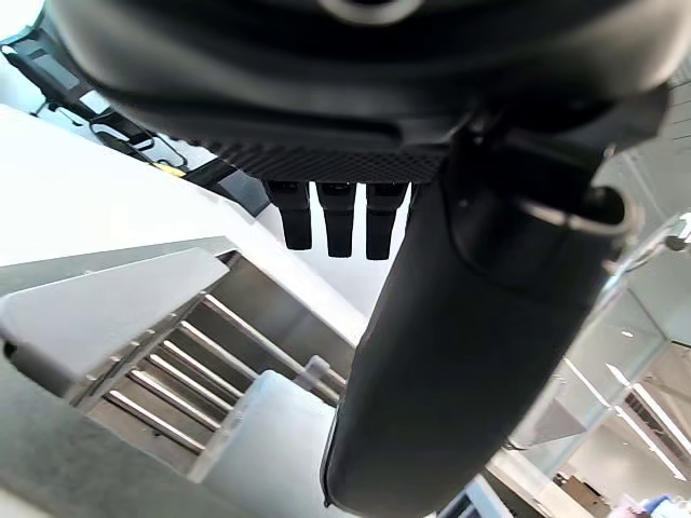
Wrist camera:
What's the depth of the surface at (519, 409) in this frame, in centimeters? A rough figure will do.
Roughly 6 centimeters.
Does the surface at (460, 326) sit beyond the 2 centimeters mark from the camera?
yes
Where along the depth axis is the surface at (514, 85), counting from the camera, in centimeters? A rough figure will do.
Close to 4 centimeters.
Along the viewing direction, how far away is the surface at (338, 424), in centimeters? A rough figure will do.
Roughly 9 centimeters.
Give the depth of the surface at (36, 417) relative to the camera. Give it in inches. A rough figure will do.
The surface at (36, 417) sits about 4 inches away.
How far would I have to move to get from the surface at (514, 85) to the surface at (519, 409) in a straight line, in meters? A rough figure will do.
About 0.06 meters.
